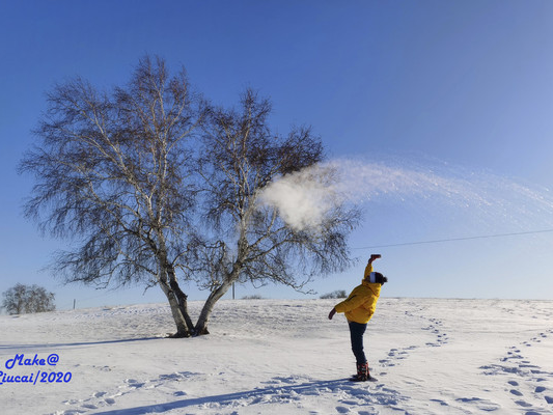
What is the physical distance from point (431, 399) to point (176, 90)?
50.8 ft

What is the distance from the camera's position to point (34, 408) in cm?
674

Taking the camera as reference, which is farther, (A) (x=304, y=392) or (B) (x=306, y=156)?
(B) (x=306, y=156)

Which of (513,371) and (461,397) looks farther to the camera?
(513,371)

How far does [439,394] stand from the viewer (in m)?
6.94

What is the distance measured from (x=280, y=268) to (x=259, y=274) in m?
0.82

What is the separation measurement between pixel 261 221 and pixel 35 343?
8.98 metres

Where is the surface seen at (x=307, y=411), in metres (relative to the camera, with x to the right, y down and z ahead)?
(0.41, 2.70, 6.22)

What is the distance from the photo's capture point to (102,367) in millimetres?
10133

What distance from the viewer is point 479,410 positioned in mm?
6052

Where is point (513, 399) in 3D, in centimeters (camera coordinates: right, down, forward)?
(328, 267, 659)

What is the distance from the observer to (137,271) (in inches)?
654

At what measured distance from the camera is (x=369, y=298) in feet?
27.3

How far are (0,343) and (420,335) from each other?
583 inches

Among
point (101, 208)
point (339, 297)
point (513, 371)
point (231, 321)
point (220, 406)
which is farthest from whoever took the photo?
point (339, 297)

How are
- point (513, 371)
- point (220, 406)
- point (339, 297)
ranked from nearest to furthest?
point (220, 406) < point (513, 371) < point (339, 297)

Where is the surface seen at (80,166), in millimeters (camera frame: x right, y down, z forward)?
(-6955, -1452, 16498)

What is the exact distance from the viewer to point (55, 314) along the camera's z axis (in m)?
29.9

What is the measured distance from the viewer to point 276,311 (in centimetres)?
2377

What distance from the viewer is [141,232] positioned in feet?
55.7

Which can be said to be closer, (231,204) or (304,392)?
(304,392)

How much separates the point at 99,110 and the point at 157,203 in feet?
13.9

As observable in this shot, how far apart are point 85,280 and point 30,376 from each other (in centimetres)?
749
